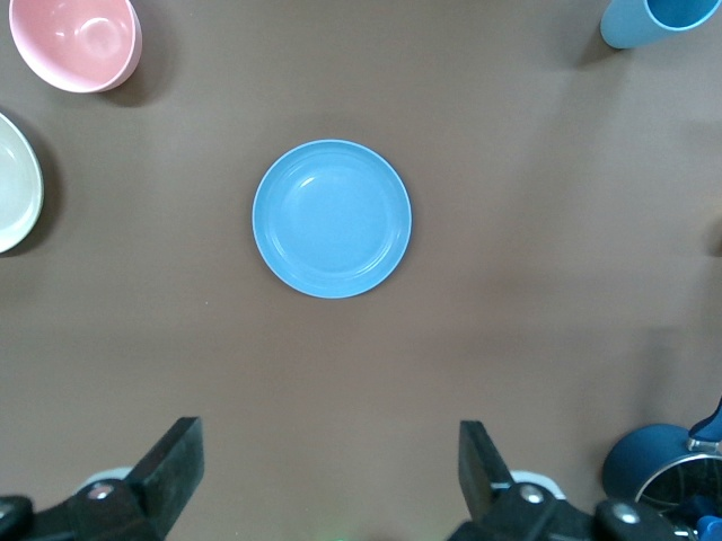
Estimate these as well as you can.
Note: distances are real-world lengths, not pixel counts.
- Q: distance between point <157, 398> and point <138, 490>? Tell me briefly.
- Just about 58.1 centimeters.
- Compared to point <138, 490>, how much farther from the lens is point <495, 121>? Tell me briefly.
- 43.1 centimeters, approximately.
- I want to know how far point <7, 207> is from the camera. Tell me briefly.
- Roughly 55.4 centimeters from the viewpoint.
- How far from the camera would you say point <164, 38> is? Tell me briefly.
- 52.5 centimeters, roughly.
